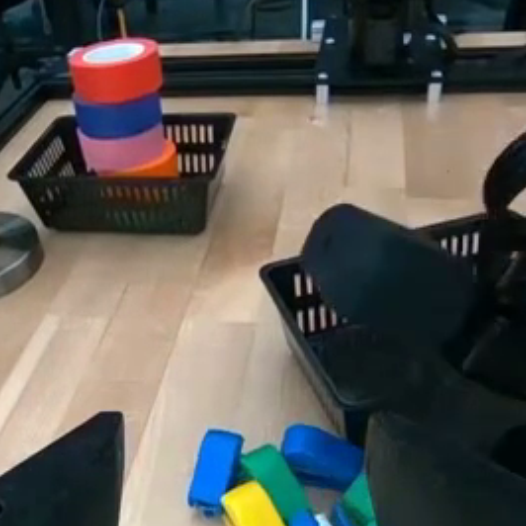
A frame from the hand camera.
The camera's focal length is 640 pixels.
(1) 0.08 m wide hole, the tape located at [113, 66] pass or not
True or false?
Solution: true
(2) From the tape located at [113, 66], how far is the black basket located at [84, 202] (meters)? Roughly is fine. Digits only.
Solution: 0.10
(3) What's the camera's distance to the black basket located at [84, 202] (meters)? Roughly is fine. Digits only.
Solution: 0.48
